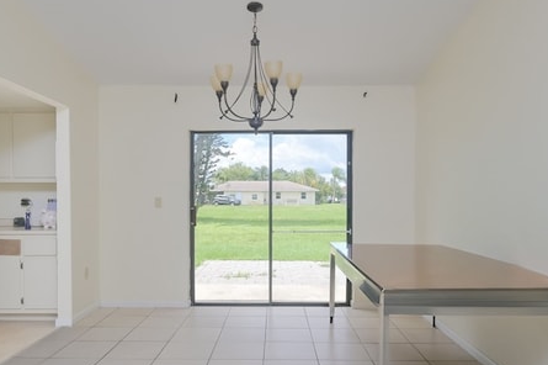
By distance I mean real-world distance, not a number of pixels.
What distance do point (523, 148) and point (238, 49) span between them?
242cm

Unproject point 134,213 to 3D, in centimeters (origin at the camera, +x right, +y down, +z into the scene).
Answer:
(-158, 36, 411)

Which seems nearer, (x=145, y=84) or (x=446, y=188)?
(x=446, y=188)

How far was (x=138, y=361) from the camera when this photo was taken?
2.75m

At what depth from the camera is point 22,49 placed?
9.23 feet

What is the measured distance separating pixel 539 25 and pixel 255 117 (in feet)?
5.82

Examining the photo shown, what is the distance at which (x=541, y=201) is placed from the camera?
2220 mm

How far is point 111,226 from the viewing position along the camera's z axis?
4.10m

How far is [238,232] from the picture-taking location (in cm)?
426

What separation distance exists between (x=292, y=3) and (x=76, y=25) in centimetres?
183

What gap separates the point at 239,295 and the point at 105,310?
1.49m

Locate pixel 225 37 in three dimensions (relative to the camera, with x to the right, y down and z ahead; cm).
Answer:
(-43, -129, 329)

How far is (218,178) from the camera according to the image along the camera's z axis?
423 centimetres

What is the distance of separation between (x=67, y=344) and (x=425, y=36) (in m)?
4.10

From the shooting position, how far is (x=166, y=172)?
4113 mm

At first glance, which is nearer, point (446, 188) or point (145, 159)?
point (446, 188)

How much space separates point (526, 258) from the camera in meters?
2.35

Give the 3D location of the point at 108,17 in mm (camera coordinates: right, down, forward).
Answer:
(-1373, -1362, 3031)

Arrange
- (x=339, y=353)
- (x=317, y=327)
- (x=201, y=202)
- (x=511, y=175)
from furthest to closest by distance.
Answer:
(x=201, y=202) > (x=317, y=327) > (x=339, y=353) > (x=511, y=175)

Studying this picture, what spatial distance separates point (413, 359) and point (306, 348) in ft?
2.72

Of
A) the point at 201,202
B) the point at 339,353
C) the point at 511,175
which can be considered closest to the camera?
the point at 511,175

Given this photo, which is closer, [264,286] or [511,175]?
[511,175]

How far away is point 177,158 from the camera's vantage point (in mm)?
4119
